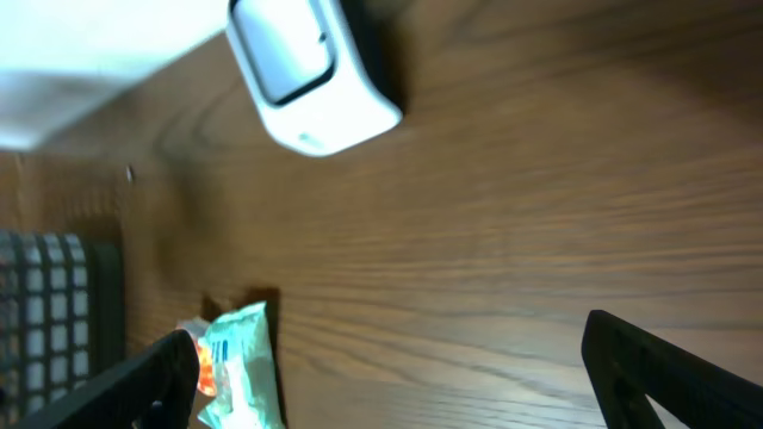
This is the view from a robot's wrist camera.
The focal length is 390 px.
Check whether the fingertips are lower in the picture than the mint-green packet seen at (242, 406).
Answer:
No.
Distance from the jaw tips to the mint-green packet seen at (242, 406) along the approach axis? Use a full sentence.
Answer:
Only counting the approach direction, the mint-green packet seen at (242, 406) is forward of the fingertip plane by 158 mm.
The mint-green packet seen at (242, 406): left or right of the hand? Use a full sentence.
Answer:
For alignment with the mint-green packet seen at (242, 406), the direction of travel is left.
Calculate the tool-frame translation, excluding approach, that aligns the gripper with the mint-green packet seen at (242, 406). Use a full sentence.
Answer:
To center the mint-green packet seen at (242, 406) on the tool axis, the gripper moves 117 mm left and 217 mm down.
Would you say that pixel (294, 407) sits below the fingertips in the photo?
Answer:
Yes.
